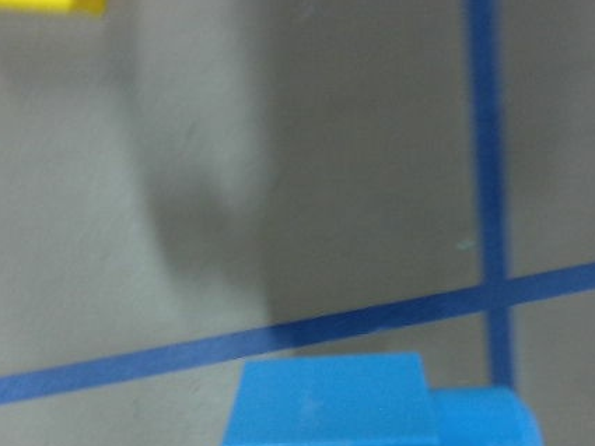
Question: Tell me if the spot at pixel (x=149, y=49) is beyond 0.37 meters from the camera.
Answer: Nope.

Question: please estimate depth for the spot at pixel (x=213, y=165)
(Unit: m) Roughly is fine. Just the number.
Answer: 0.19

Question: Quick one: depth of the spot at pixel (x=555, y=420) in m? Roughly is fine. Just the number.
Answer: 0.21

